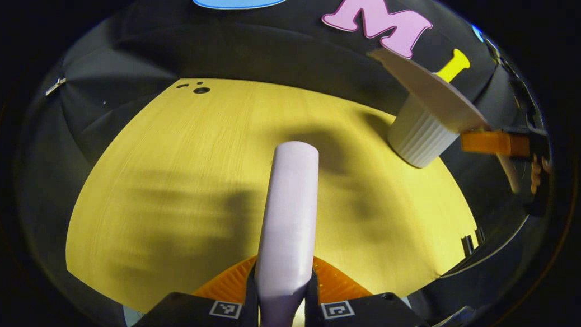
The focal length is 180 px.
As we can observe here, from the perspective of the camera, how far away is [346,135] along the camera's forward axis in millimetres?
429

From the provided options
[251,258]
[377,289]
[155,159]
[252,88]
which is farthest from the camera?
[252,88]

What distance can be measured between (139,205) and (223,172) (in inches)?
5.67

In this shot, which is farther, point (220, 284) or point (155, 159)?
point (155, 159)

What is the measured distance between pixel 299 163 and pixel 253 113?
0.997ft

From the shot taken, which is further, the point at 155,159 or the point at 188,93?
the point at 188,93

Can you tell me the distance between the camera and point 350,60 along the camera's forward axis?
48.5cm

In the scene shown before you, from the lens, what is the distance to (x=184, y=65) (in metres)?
0.432

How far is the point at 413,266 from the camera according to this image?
0.212 m

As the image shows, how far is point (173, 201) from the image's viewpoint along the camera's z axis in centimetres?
20.3

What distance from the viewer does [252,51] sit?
0.443 m

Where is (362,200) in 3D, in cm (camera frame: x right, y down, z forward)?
(12.9, 7.2, 29.3)

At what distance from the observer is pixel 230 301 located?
61mm

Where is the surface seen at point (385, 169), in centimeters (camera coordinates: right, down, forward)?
(22.4, 1.1, 37.8)

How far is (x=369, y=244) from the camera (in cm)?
23.0

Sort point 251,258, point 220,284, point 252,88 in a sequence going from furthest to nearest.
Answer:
point 252,88 → point 251,258 → point 220,284

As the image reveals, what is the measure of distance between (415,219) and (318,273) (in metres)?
0.317

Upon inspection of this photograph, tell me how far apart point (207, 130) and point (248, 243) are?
9.91 inches

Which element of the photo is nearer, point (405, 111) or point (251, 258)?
point (251, 258)

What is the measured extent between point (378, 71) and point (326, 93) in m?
0.231

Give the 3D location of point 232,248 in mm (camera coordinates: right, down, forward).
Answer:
(-69, 114, 183)

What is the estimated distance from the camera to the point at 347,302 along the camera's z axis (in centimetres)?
5.6

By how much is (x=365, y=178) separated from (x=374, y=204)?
0.064 meters
